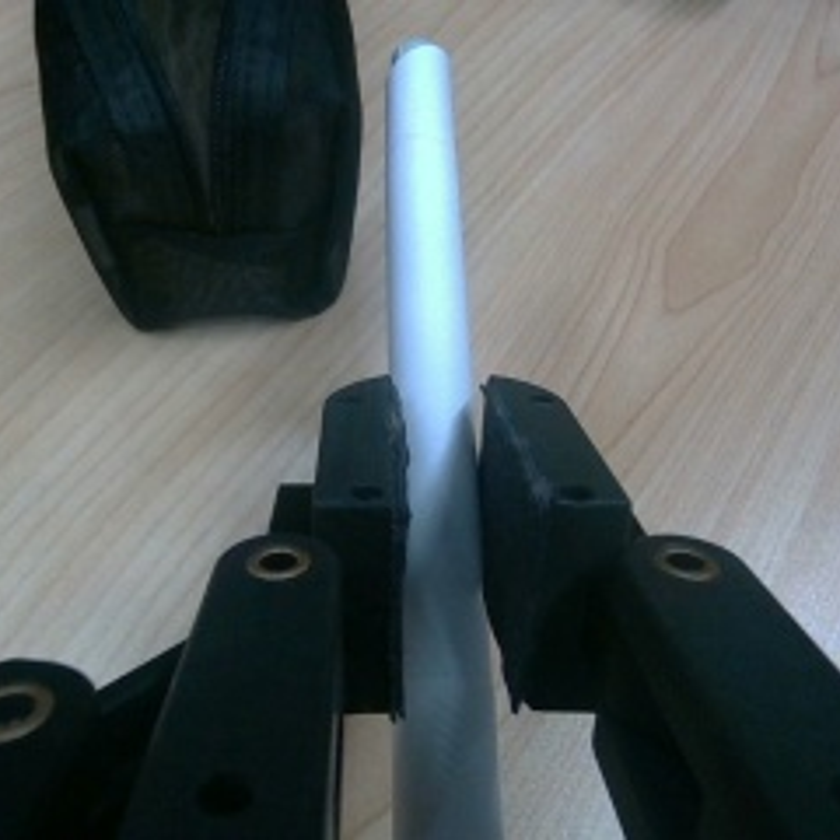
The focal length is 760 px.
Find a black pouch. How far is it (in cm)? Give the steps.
Position in the image: (201, 89)
Endpoints: (50, 164), (358, 164)
Apparent size = 358 - 50 = 308 px
True size: about 6.4 cm
Depth = focal length * true size / apparent size = 760 * 6.4 / 308 = 15.8 cm
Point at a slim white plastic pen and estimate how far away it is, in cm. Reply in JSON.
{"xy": [446, 792], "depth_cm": 8.8}
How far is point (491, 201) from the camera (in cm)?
22.2
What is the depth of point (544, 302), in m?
0.200
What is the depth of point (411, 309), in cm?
11.8
